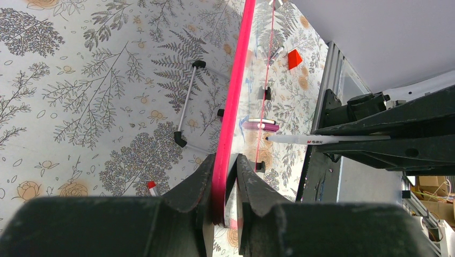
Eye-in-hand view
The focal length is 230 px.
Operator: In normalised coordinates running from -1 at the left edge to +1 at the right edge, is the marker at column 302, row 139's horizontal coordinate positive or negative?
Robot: positive
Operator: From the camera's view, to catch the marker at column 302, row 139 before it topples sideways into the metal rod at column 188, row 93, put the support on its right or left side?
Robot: left
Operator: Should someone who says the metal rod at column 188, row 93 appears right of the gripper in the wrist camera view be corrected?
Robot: yes
